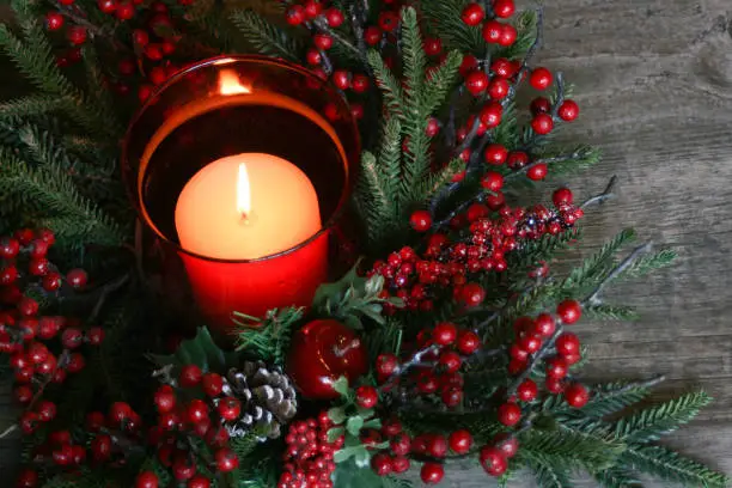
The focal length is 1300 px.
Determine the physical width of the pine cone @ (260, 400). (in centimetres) 3.7 cm
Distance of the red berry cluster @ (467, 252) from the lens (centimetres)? 64.8 cm
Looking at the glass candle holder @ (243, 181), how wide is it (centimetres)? 11.9 cm
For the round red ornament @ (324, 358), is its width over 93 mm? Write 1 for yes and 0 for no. 0
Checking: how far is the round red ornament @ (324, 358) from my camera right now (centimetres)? 61.7 cm
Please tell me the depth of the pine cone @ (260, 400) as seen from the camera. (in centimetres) 61.6 cm
